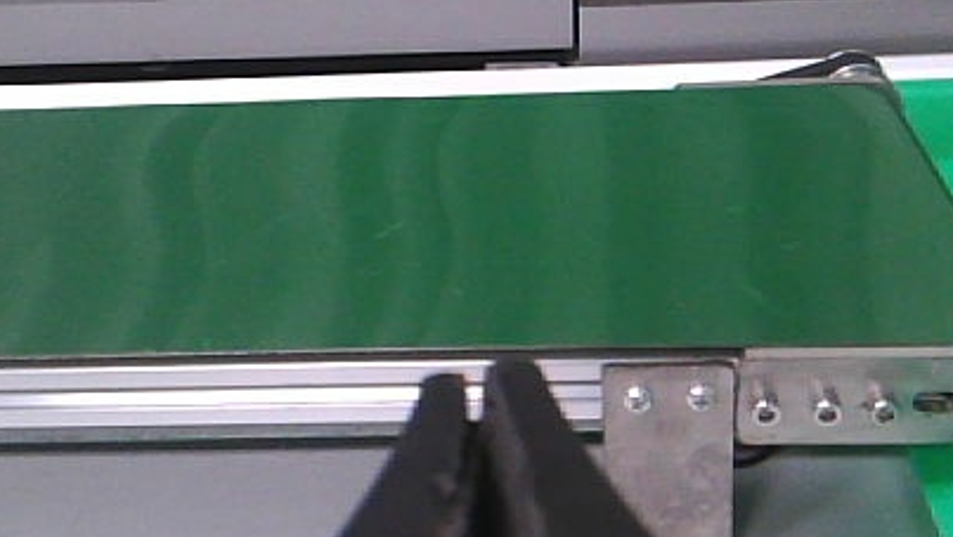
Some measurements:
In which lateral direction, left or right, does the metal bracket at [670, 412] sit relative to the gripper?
Hmm, right.
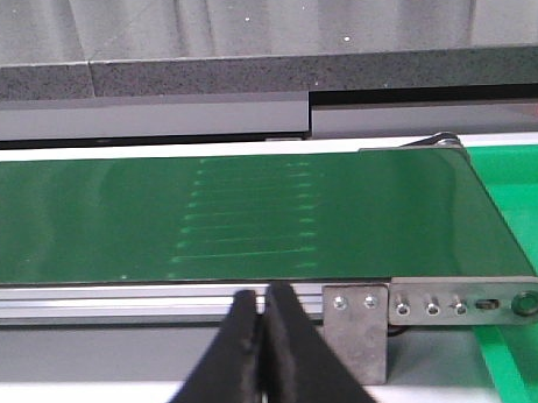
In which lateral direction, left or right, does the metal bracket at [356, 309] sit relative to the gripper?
Hmm, right.
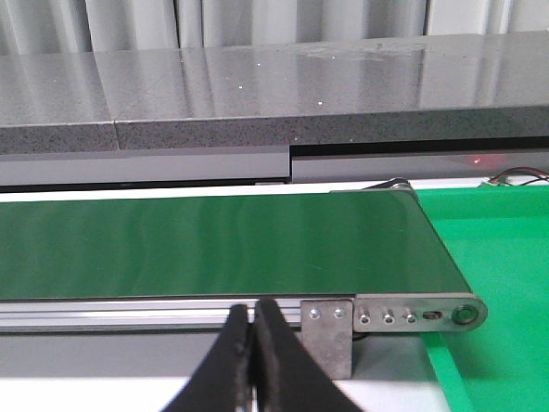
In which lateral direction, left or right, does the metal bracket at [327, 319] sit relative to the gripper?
Hmm, right.
